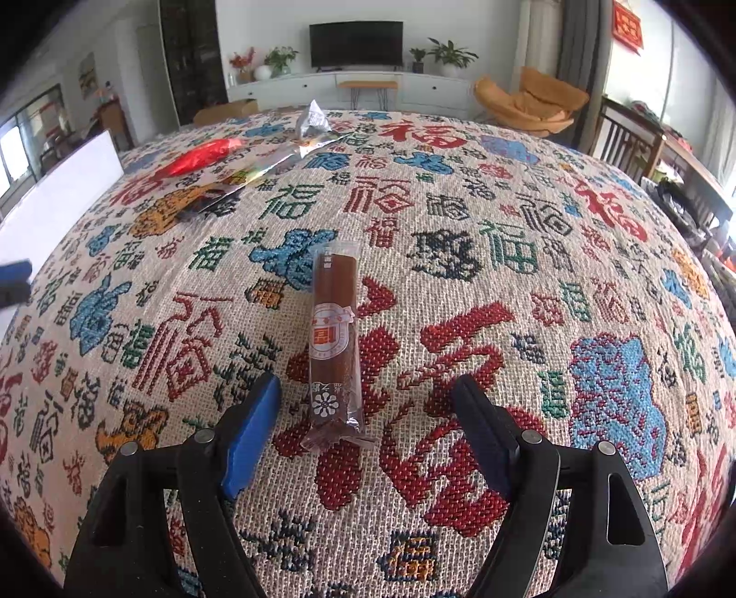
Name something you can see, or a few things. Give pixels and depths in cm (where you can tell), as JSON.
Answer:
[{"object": "red packet", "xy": [202, 157], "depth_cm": 27.4}, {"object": "brown snack bar", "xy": [333, 341], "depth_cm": 10.7}, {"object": "patterned woven cloth", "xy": [460, 285], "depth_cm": 15.4}, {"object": "white box", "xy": [60, 203]}, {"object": "crumpled silver packet", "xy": [313, 122], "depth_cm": 30.0}]

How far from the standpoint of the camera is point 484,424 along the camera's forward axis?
0.08 m

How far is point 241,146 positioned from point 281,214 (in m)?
0.22

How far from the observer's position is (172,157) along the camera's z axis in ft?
1.11

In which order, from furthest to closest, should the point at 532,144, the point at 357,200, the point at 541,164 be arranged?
1. the point at 532,144
2. the point at 541,164
3. the point at 357,200

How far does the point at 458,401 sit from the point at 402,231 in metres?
0.12

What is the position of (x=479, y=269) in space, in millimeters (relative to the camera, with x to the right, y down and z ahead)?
(70, -22, 163)

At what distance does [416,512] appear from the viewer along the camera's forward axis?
0.278ft

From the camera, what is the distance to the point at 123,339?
13.0 centimetres

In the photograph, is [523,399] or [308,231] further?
[308,231]

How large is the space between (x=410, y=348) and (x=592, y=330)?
117mm

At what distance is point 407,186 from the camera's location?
0.734ft

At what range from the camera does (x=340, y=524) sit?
82mm

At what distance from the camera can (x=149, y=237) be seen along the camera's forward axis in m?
0.20

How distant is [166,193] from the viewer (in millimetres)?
249

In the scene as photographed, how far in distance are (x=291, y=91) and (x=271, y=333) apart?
9.369 feet

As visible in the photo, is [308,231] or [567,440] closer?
[567,440]

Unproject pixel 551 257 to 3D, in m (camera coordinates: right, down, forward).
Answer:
(0.134, -0.034, 0.171)
